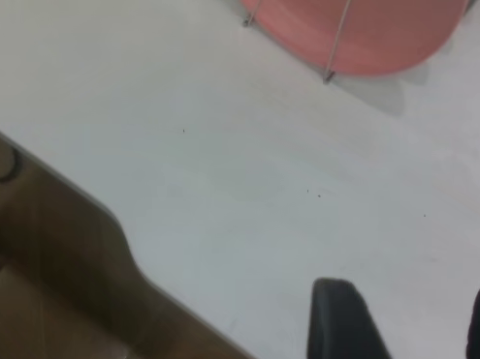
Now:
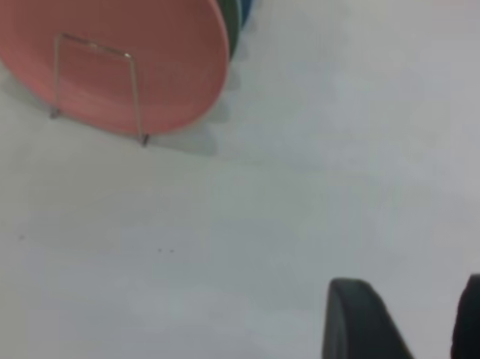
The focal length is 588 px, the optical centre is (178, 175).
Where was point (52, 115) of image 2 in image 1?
[245, 23]
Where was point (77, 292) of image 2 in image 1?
[214, 201]
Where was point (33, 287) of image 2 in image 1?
[176, 182]
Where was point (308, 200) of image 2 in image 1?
out of view
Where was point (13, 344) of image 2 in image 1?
[143, 226]
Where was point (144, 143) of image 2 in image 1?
[326, 80]
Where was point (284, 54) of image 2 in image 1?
out of view
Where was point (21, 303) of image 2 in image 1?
[161, 192]
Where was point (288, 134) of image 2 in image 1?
out of view
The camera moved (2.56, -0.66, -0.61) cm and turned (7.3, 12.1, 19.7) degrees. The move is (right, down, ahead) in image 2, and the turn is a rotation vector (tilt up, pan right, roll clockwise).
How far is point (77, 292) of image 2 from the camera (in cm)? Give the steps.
In image 1: (214, 201)
Lens distortion: small
Without the rotation = (214, 201) rotated by (-7.3, -12.1, -19.7) degrees = (111, 284)
Disparity in x = 111 - 77 = 34 px
Pixels from centre = 111 - 178 = -67 px
Depth = (focal length · move right - pixels from centre · move ahead) / disparity = (588 · 2.56 - (-67) · (-0.61)) / 34 = (1505.28 - 40.87) / 34 = 1464.41 / 34 = 43.1 cm
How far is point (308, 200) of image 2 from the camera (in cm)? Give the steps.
In image 1: out of view, so can't triangulate
Depth by eye ≈ 49.3 cm
